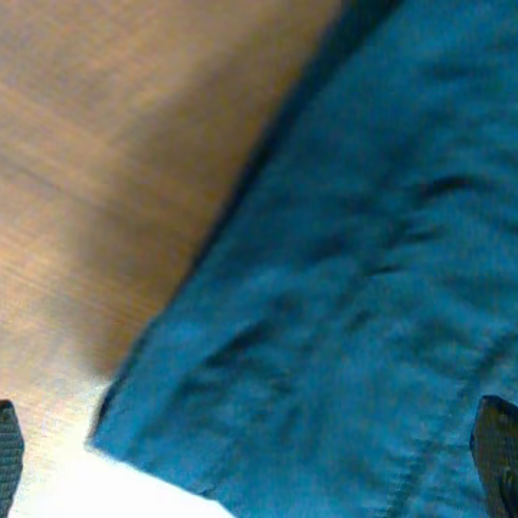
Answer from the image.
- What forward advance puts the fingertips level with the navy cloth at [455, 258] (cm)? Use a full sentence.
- Along the tool axis, the navy cloth at [455, 258] sits beyond the tool tip by 8.0 centimetres.
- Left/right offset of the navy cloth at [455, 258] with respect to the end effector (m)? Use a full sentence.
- Compared with the fingertips, the navy cloth at [455, 258] sits off to the side by 0.074 metres right.
